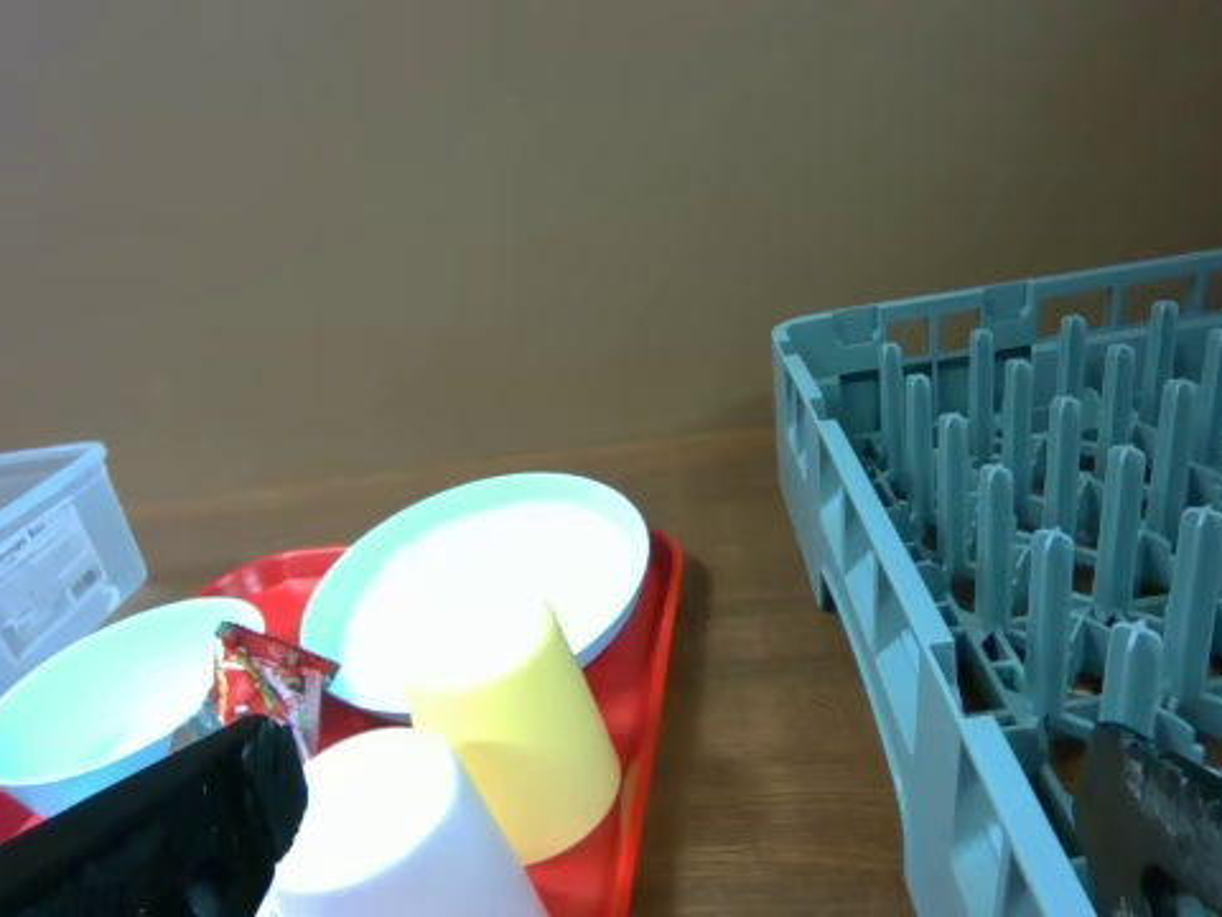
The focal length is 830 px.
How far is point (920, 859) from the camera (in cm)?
25.3
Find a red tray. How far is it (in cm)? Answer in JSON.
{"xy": [584, 880], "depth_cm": 29.2}
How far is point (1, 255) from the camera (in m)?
0.59
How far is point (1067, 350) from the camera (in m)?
0.47
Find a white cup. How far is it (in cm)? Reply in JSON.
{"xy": [398, 852], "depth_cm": 21.5}
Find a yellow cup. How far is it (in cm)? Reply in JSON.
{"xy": [500, 696], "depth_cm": 27.7}
